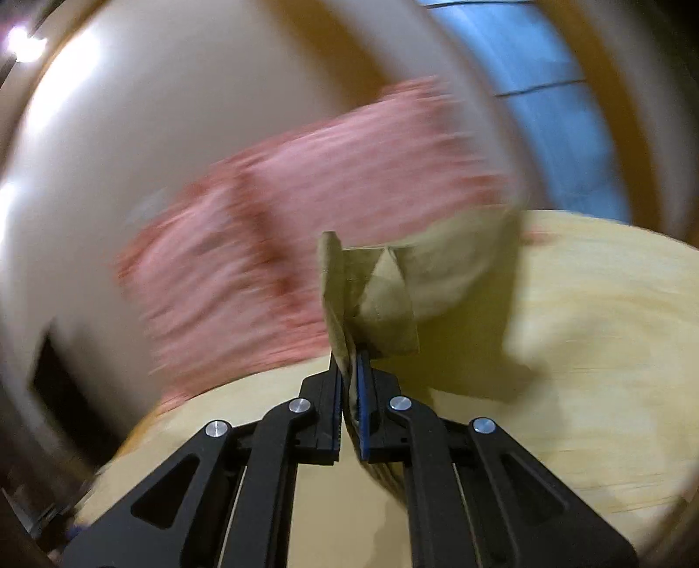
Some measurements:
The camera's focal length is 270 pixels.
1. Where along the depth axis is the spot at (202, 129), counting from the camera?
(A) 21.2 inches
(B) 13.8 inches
(A) 21.2 inches
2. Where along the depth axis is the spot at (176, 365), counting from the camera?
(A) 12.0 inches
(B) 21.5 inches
(B) 21.5 inches
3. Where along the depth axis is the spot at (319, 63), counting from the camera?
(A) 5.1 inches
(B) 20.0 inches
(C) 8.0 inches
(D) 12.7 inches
(B) 20.0 inches
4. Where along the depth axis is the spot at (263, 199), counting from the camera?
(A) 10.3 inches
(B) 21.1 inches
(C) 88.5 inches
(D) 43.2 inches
(B) 21.1 inches
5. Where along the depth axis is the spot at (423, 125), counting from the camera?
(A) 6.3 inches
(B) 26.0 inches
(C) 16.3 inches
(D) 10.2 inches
(C) 16.3 inches
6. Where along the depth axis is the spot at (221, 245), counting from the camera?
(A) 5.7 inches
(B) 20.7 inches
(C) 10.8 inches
(B) 20.7 inches
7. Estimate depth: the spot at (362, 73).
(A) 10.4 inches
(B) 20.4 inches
(B) 20.4 inches
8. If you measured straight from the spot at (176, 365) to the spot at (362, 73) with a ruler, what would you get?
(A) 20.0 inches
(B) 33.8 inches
(B) 33.8 inches
